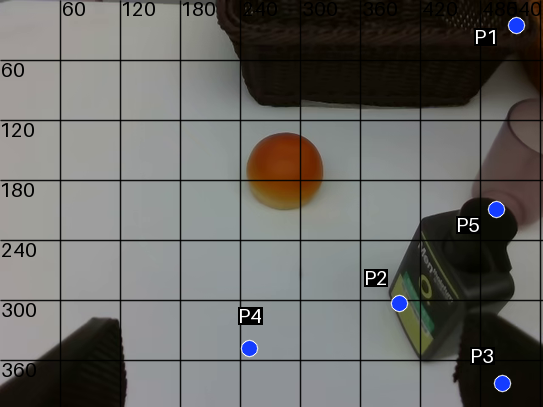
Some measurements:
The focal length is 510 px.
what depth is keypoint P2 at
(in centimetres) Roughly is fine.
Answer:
39 cm
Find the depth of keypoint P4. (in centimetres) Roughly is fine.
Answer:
37 cm
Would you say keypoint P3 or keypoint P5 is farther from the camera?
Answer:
keypoint P5
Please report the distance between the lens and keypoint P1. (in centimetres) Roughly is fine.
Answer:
48 cm
